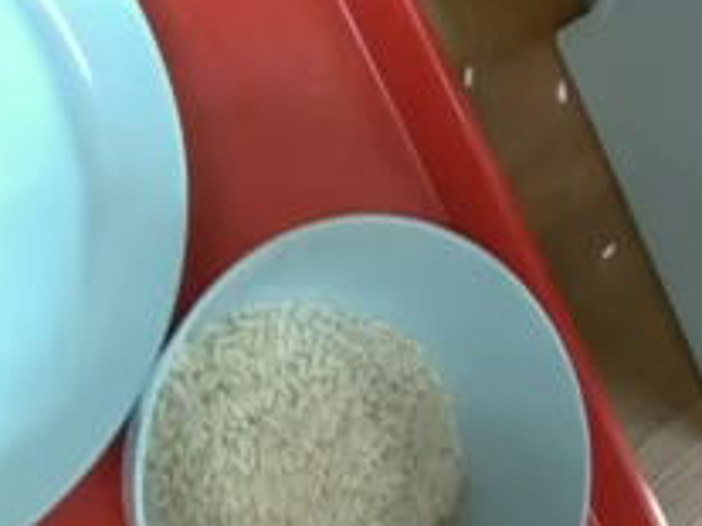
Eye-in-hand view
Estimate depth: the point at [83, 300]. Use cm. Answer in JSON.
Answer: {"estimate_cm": 26.4}
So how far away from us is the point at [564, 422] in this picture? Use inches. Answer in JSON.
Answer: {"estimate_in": 11.3}
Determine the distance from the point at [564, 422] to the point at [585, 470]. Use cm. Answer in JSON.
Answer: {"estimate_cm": 1.4}
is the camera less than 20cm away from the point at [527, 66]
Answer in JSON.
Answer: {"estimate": false}
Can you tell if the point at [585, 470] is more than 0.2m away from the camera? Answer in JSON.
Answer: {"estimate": true}
